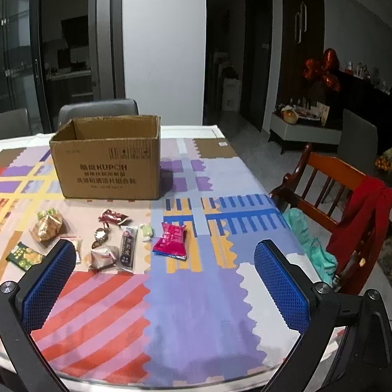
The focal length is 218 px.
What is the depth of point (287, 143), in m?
2.28
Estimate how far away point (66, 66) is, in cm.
331.9
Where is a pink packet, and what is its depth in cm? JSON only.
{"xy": [171, 240], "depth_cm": 36.1}
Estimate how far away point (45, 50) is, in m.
3.08
